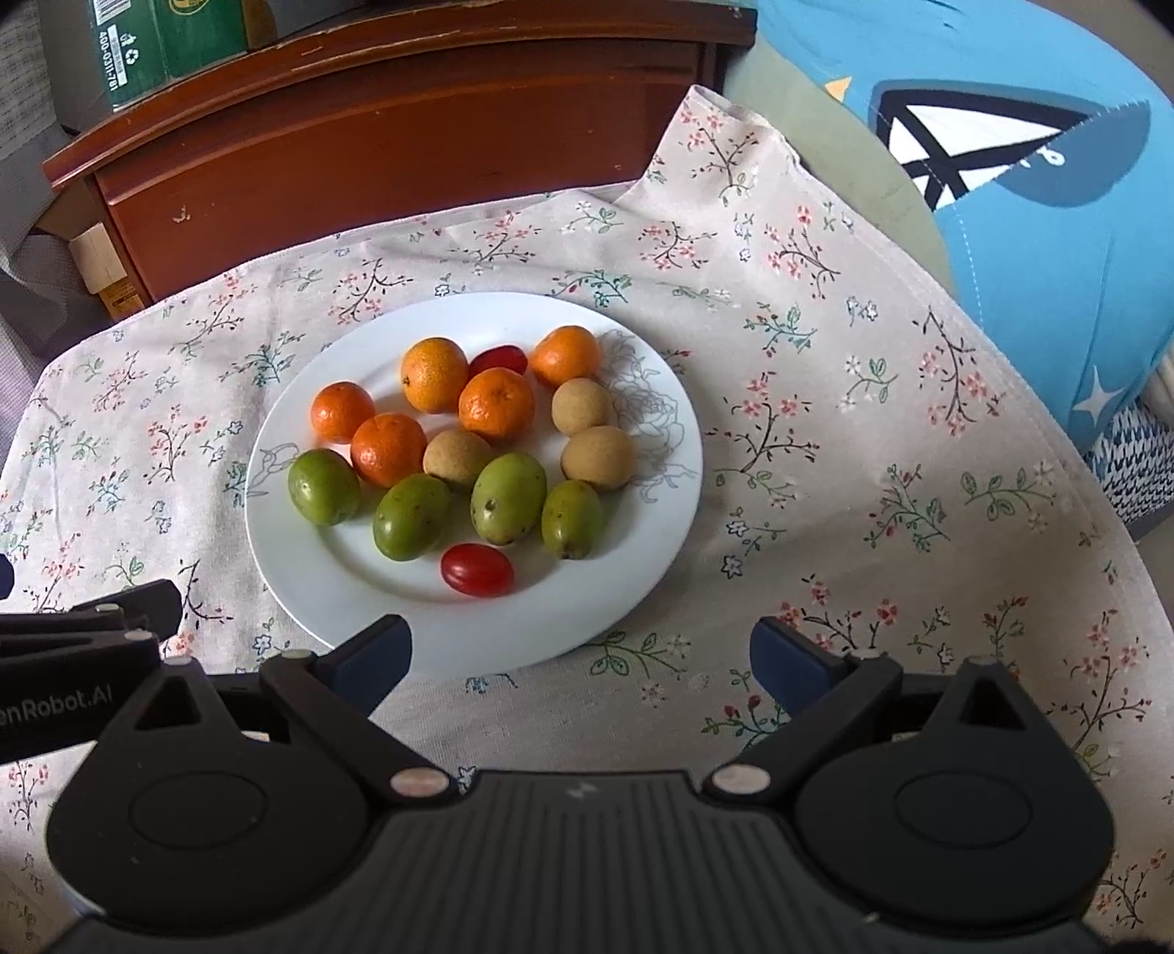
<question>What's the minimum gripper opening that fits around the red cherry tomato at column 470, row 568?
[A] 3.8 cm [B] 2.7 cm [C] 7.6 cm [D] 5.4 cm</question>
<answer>B</answer>
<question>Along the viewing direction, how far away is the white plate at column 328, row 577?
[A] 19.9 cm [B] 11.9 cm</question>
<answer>A</answer>
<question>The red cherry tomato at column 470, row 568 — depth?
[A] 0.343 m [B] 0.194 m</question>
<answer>B</answer>
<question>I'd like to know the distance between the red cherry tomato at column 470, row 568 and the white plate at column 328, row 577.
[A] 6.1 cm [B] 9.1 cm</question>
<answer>A</answer>
